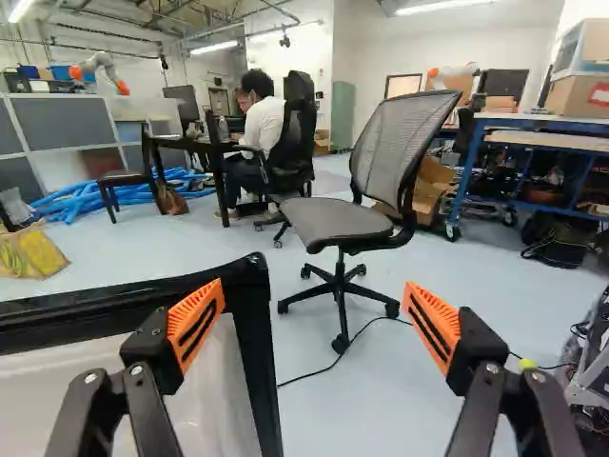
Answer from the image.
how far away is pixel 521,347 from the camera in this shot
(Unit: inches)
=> 41.1 inches or so.
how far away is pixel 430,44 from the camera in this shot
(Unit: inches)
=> 196.9 inches or so.
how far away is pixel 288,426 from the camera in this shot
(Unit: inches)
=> 30.4 inches or so.
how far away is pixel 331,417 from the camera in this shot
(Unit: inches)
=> 31.3 inches or so.
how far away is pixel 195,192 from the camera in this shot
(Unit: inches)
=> 119.6 inches or so.
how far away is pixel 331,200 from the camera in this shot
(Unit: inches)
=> 49.4 inches or so.
